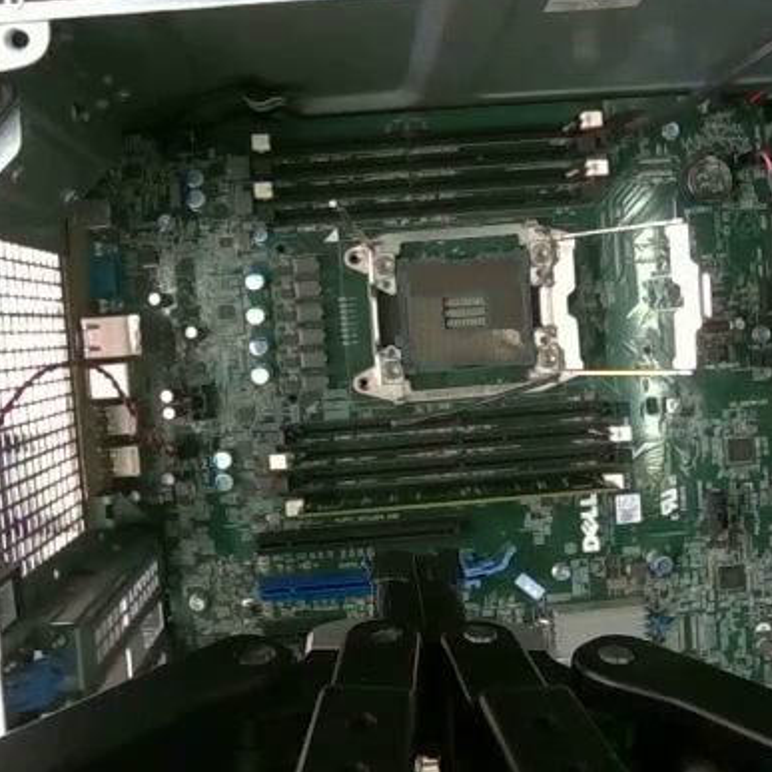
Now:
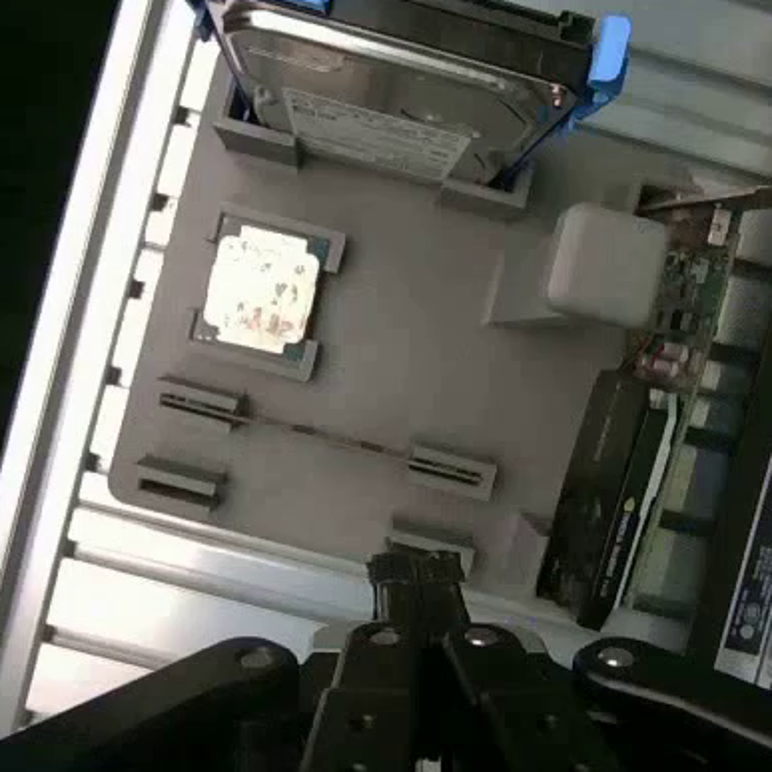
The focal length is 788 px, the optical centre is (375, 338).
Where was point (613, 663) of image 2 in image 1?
on the gripper
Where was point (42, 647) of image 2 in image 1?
out of view
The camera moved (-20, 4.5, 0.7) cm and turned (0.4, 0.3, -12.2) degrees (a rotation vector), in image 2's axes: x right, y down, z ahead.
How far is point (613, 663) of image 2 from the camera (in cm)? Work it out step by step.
Match in image 1: it moves with the camera, so can't triangulate
Depth ≈ 10.1 cm
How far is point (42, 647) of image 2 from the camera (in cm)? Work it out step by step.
Match in image 1: out of view, so can't triangulate
Depth ≈ 35.9 cm
